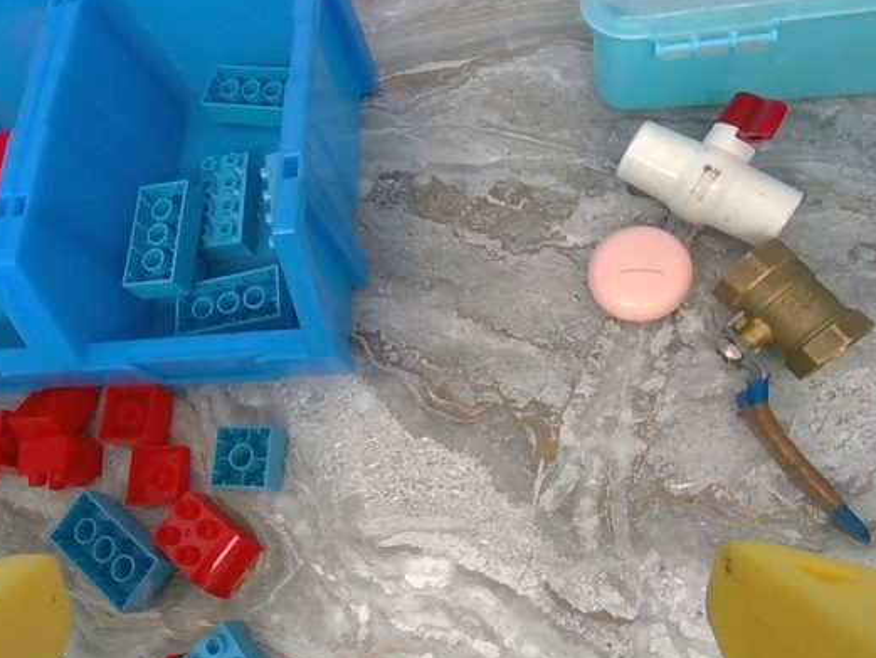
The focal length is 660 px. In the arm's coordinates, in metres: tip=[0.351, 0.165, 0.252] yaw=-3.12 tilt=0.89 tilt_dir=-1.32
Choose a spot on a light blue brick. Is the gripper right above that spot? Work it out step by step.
Light blue brick: at (249, 451)
Spot straight below the gripper: (531, 603)
Error right in the picture ≈ -0.136 m
Error up in the picture ≈ 0.077 m
Picture right, in the arm's axes = (cos(yaw), sin(yaw)) = (cos(-3.12), sin(-3.12)) = (-1.000, -0.022)
Picture up, in the arm's axes = (-sin(yaw), cos(yaw)) = (0.022, -1.000)
Move = error right × picture right + error up × picture up = -0.136 × (-1.000, -0.022) + 0.077 × (0.022, -1.000) = (0.138, -0.074) m
New position = tip + move = (0.351, 0.165) + (0.138, -0.074) = (0.489, 0.091) m
Length of the move = √(0.138² + (-0.074)²) = 0.157 m
Lined up (within 0.02 m)? 0.157 ≥ 0.02, so no
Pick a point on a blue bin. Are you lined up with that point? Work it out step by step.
Blue bin: at (88, 51)
Spot straight below the gripper: (531, 603)
Error right in the picture ≈ -0.203 m
Error up in the picture ≈ 0.288 m
Picture right, in the arm's axes = (cos(yaw), sin(yaw)) = (cos(-3.12), sin(-3.12)) = (-1.000, -0.022)
Picture up, in the arm's axes = (-sin(yaw), cos(yaw)) = (0.022, -1.000)
Move = error right × picture right + error up × picture up = -0.203 × (-1.000, -0.022) + 0.288 × (0.022, -1.000) = (0.209, -0.284) m
New position = tip + move = (0.351, 0.165) + (0.209, -0.284) = (0.560, -0.119) m
Length of the move = √(0.209² + (-0.284)²) = 0.353 m
Lined up (within 0.02 m)? 0.353 ≥ 0.02, so no
